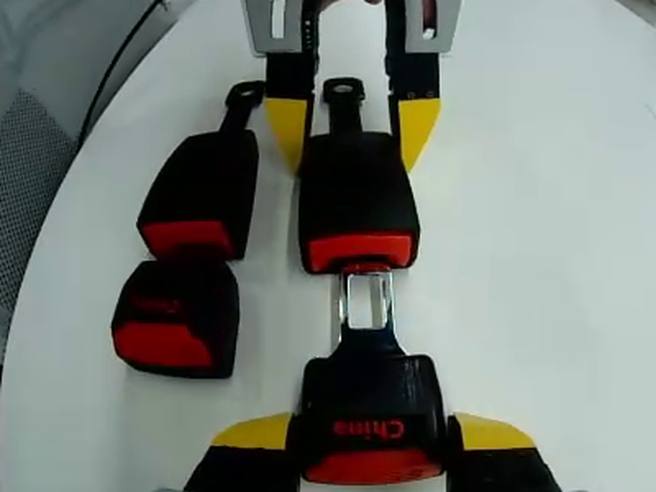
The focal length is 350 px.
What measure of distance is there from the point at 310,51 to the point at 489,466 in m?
0.166

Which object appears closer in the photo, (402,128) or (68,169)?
(402,128)

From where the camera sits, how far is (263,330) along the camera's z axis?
151mm

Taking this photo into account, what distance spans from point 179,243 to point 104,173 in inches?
5.26

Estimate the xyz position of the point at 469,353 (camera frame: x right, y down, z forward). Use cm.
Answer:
(6.3, 4.7, 14.1)

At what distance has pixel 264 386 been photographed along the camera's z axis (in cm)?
13.7

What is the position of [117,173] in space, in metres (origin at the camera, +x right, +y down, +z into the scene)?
(-0.152, -0.055, 0.215)

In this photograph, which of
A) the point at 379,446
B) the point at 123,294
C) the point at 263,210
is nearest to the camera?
the point at 379,446

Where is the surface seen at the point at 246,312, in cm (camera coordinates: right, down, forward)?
(-3.8, 3.0, 15.6)

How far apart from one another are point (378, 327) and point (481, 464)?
77 millimetres

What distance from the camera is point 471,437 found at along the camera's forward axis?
0.274 feet

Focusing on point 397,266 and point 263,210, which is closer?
point 397,266

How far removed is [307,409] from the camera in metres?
0.113

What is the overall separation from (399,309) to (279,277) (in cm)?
5.8

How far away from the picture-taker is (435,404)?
0.359ft

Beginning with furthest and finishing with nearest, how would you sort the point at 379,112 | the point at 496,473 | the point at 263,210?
the point at 379,112
the point at 263,210
the point at 496,473

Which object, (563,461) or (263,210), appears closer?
(563,461)

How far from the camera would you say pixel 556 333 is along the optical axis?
142 mm

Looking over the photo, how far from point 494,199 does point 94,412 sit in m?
0.248

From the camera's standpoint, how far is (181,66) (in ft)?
0.967

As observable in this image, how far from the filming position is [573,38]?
0.322 m

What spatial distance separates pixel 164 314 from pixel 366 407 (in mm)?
81

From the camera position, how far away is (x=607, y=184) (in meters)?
0.196
